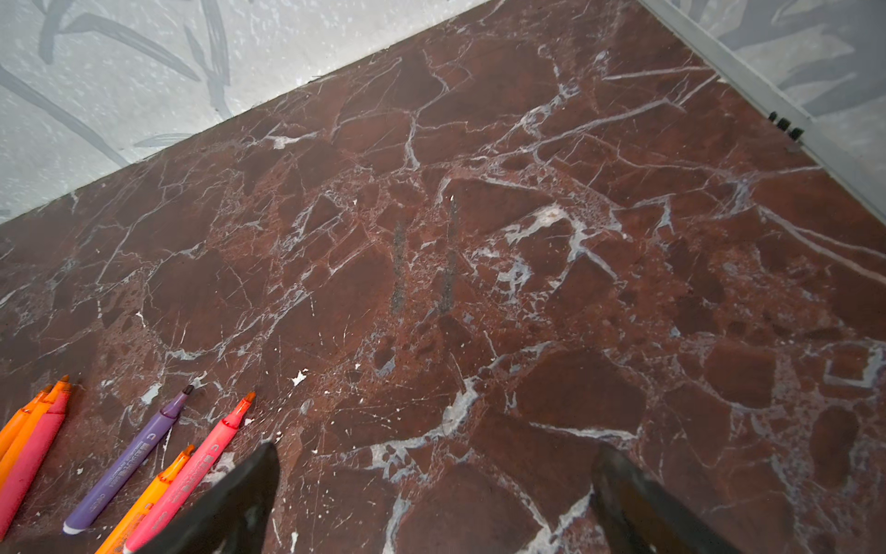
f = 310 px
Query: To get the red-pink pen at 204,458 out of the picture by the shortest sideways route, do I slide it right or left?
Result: left
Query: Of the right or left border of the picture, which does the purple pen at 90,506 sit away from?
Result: right
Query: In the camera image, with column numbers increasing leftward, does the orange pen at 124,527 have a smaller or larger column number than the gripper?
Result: larger
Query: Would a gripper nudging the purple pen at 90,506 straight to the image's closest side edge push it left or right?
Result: left
